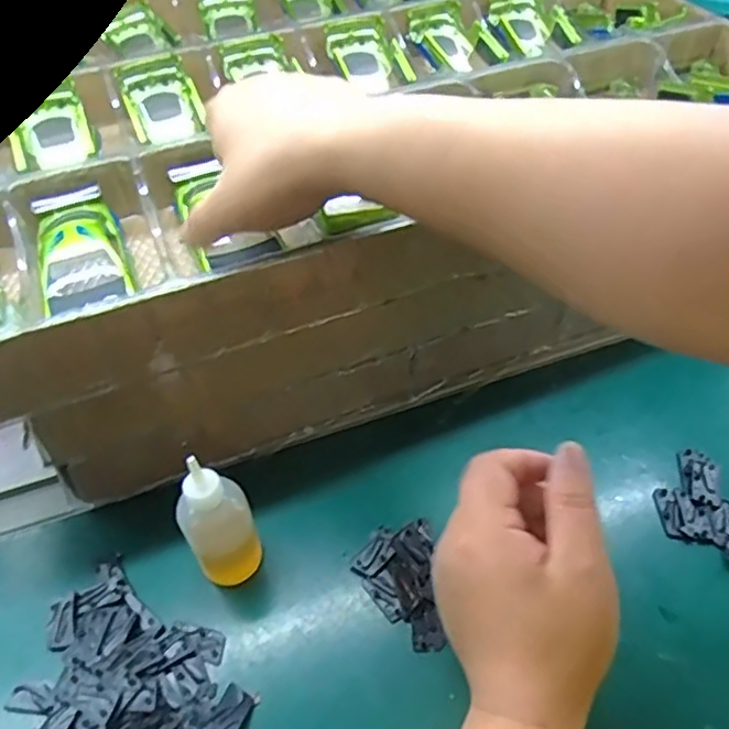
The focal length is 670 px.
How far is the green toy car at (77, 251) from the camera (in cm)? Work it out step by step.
Edges: (62, 192), (92, 305)
Real span ≈ 7.2 cm
Apparent span = √((92 − 62)² + (305 − 192)²) = 117 px
Depth = focal length × real span / apparent span = 670 × 7.2 / 117 = 41.2 cm
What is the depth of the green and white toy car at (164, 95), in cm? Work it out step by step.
Edges: (146, 59), (173, 143)
Real span ≈ 6.9 cm
Apparent span = √((173 − 146)² + (143 − 59)²) = 88 px
Depth = focal length × real span / apparent span = 670 × 6.9 / 88 = 52.5 cm
